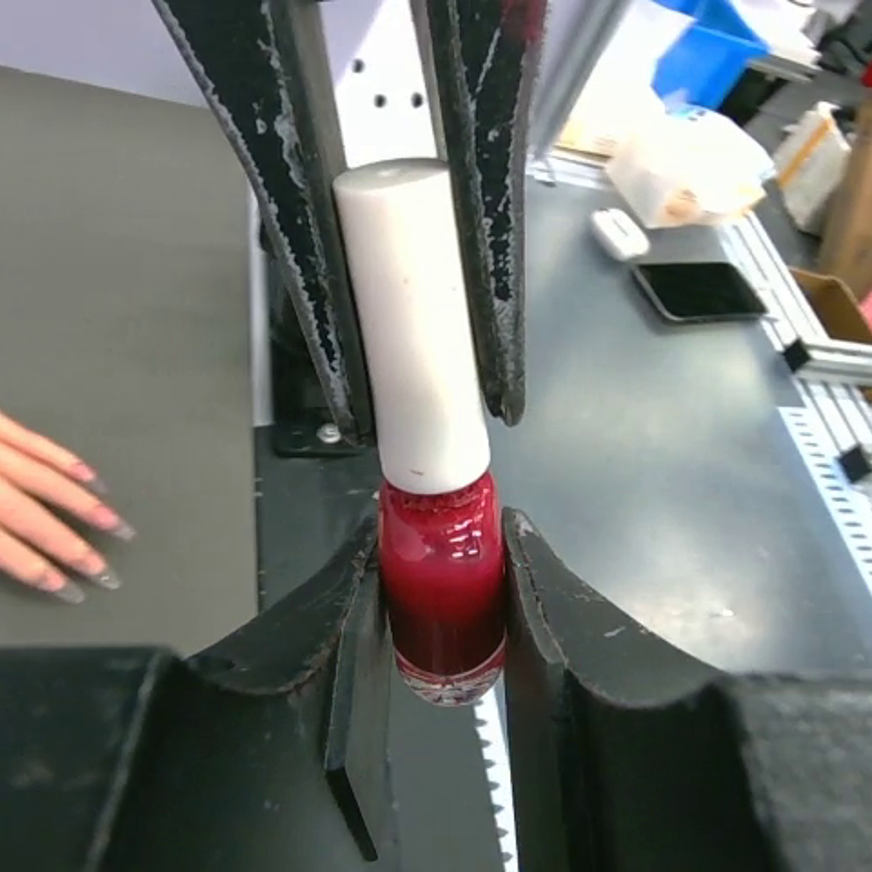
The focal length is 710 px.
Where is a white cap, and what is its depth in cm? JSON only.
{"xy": [393, 204], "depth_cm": 8.1}
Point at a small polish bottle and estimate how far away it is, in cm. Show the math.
Location: (442, 549)
Edge pixels: (378, 438), (483, 425)
Apparent size = √((483 - 378)² + (438 - 425)²) = 106 px
Actual size ≈ 1.5 cm
Distance from the camera = focal length × actual size / apparent size = 710 × 1.5 / 106 = 10.0 cm
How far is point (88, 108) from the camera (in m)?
0.568
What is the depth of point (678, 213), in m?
0.734
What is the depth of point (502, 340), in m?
0.094
